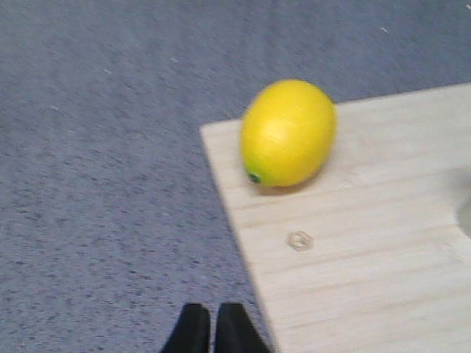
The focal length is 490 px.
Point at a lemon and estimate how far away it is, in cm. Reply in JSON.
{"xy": [288, 130], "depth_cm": 33.9}
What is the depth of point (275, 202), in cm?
36.9
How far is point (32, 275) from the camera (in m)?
0.35
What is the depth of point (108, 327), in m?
0.32
